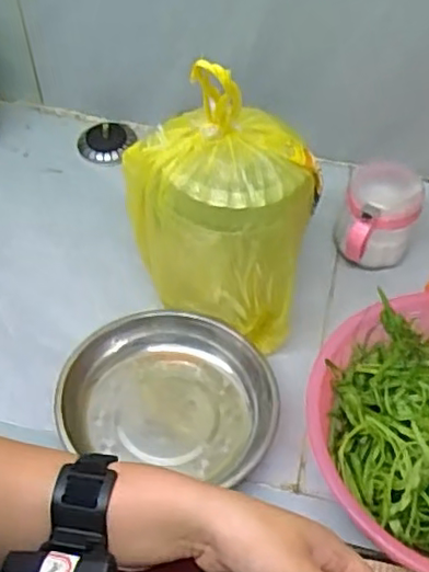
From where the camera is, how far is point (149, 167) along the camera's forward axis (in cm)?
64.5

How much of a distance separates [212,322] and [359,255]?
0.185 m

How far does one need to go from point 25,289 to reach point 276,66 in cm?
39.5

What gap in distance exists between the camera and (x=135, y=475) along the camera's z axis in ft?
1.433

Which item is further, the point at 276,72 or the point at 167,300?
the point at 276,72

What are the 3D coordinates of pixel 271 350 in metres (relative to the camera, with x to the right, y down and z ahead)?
(0.062, 0.070, 0.753)

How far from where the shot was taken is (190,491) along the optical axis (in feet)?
1.399

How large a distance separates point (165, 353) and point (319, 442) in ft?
0.697

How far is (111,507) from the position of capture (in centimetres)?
42.2

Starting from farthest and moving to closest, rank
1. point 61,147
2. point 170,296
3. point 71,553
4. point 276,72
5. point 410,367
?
point 61,147
point 276,72
point 170,296
point 410,367
point 71,553

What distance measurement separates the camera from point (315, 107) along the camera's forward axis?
87.4 cm

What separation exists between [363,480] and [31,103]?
2.238 feet

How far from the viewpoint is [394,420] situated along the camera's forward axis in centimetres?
62.3

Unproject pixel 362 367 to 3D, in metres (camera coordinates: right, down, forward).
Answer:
(0.143, 0.080, 0.679)

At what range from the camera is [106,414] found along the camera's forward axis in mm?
705

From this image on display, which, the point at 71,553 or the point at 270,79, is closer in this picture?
the point at 71,553

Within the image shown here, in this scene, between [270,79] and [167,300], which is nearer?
[167,300]

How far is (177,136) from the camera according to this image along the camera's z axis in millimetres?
636

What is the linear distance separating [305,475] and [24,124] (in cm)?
62.6

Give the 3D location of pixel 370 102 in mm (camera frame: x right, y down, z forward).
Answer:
(183, -214, 853)

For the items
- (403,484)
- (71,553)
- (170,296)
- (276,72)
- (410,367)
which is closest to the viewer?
(71,553)

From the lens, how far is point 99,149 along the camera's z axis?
933 mm

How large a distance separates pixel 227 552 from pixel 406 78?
60.0cm
